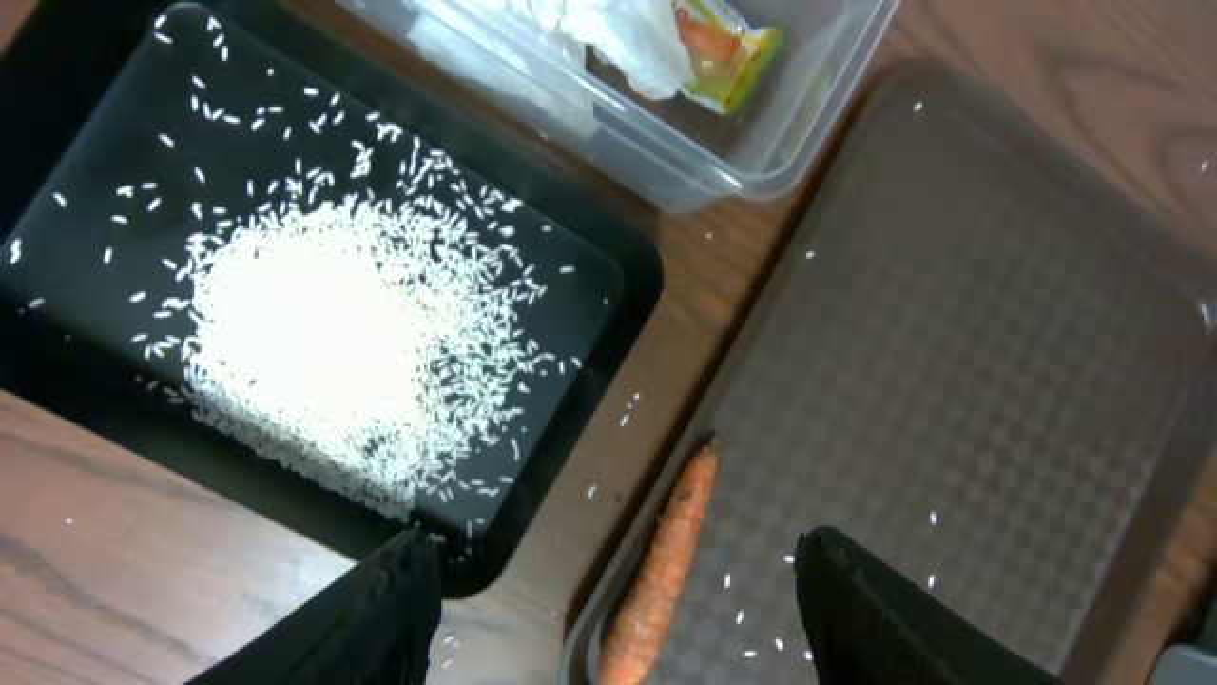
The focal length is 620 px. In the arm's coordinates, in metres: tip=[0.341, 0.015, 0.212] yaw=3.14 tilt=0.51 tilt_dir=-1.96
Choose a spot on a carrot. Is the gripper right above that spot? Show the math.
Carrot: at (643, 617)
Spot straight below the gripper: (518, 415)
Error right in the picture ≈ 0.059 m
Error up in the picture ≈ -0.095 m
Picture right, in the arm's axes = (cos(yaw), sin(yaw)) = (cos(3.14), sin(3.14)) = (-1.000, 0.002)
Picture up, in the arm's axes = (-sin(yaw), cos(yaw)) = (-0.002, -1.000)
Move = error right × picture right + error up × picture up = 0.059 × (-1.000, 0.002) + (-0.095) × (-0.002, -1.000) = (-0.059, 0.095) m
Target = tip + move = (0.341, 0.015) + (-0.059, 0.095) = (0.282, 0.110) m
Length of the move = √((-0.059)² + 0.095²) = 0.112 m
Lined up (within 0.02 m)? 0.112 ≥ 0.02, so no
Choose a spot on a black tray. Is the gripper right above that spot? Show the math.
Black tray: at (961, 400)
Spot straight below the gripper: (518, 415)
Error right in the picture ≈ 0.253 m
Error up in the picture ≈ 0.006 m
Picture right, in the arm's axes = (cos(yaw), sin(yaw)) = (cos(3.14), sin(3.14)) = (-1.000, 0.002)
Picture up, in the arm's axes = (-sin(yaw), cos(yaw)) = (-0.002, -1.000)
Move = error right × picture right + error up × picture up = 0.253 × (-1.000, 0.002) + 0.006 × (-0.002, -1.000) = (-0.253, -0.005) m
Target = tip + move = (0.341, 0.015) + (-0.253, -0.005) = (0.088, 0.010) m
Length of the move = √((-0.253)² + (-0.005)²) = 0.253 m
Lined up (within 0.02 m)? 0.253 ≥ 0.02, so no
